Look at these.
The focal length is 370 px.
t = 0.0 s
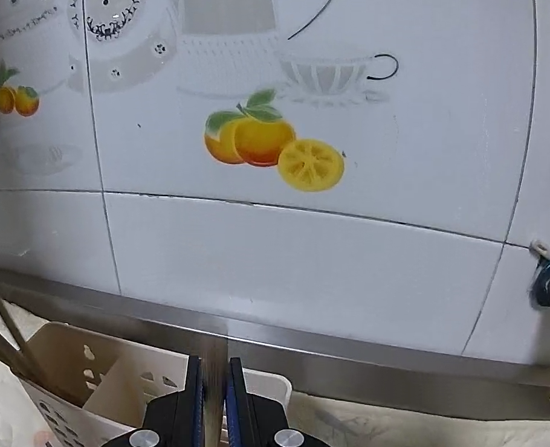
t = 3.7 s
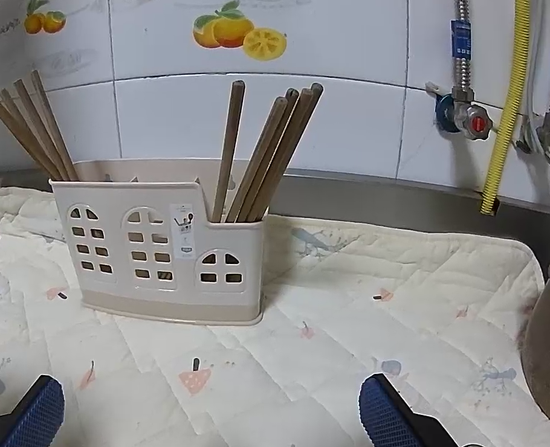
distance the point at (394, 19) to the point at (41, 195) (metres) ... 0.463
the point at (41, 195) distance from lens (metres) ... 0.400
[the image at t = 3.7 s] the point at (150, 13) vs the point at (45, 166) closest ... point at (45, 166)
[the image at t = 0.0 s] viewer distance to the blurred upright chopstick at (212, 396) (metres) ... 0.114
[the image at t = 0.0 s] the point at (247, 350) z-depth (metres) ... 0.300
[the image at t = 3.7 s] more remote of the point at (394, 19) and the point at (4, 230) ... point at (4, 230)
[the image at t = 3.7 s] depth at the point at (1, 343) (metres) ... 0.276
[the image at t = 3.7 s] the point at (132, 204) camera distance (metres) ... 0.286
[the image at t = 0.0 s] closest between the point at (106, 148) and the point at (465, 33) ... point at (465, 33)
